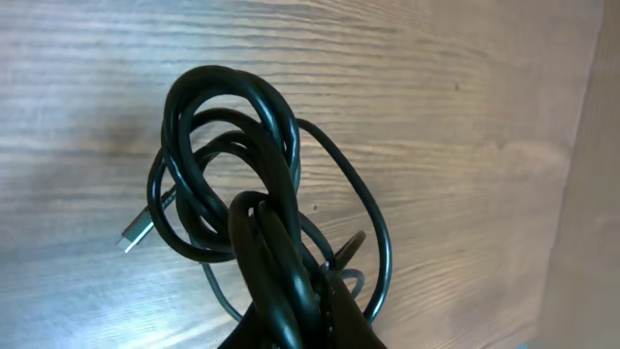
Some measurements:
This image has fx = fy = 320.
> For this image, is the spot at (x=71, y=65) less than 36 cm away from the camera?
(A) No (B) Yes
B
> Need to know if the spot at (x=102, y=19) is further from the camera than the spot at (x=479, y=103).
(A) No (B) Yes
A
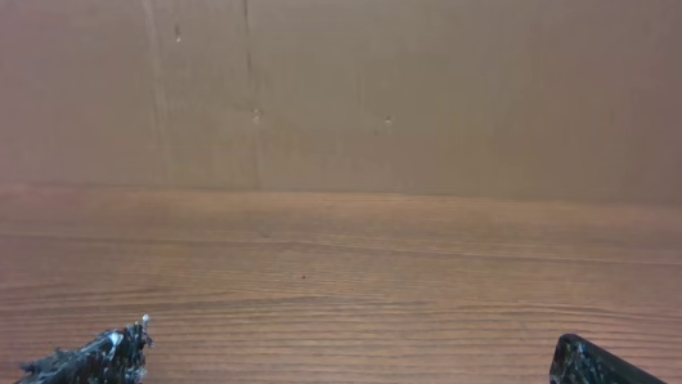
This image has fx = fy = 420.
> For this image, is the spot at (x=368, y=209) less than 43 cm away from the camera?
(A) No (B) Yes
A
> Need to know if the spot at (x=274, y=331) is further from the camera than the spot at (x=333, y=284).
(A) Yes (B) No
B
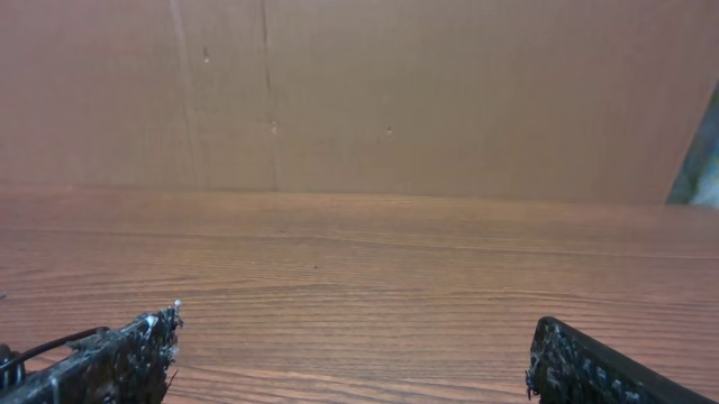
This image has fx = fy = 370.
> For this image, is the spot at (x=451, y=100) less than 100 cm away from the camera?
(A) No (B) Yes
B
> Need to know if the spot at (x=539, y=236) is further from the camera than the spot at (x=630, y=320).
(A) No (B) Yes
B
